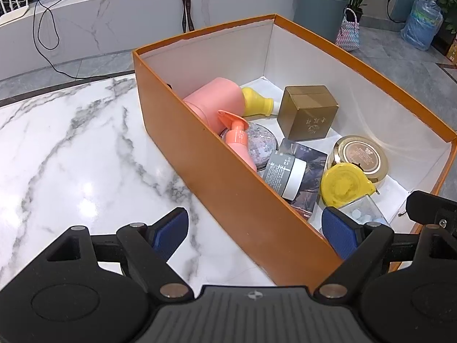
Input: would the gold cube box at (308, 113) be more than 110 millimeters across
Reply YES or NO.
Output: NO.
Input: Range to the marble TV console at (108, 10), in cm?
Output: Roughly 96.7 centimeters from the viewpoint.
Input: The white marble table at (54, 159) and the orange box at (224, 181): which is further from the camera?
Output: The white marble table is the more distant one.
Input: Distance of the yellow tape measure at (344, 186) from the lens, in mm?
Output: The camera is 266 millimeters from the yellow tape measure at (344, 186).
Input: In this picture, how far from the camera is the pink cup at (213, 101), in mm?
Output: Roughly 294 millimeters.
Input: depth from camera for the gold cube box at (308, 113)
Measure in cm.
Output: Estimated at 31.2 centimeters.
